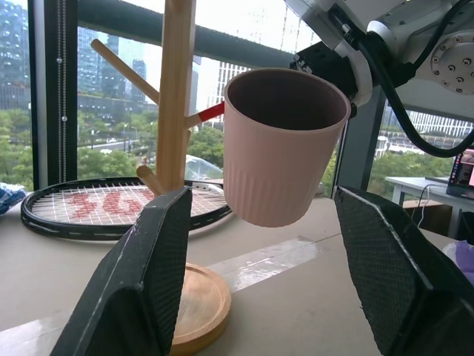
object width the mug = 0.066 m
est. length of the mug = 0.109 m
